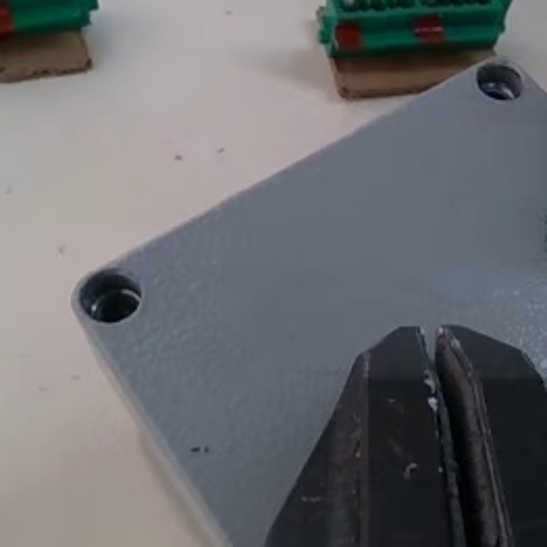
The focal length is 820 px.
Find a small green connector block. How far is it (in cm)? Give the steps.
Location: (466, 19)
Opposite edges: (318, 30), (506, 12)
Size in pixels = sqrt((506 - 318)**2 + (30 - 12)**2) = 189 px
Physical size ~ 4.8 cm
Depth = focal length * physical size / size in pixels = 820 * 4.8 / 189 = 20.8 cm
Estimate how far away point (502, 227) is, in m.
0.118
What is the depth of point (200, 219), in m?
0.115
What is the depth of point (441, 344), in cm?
9.7
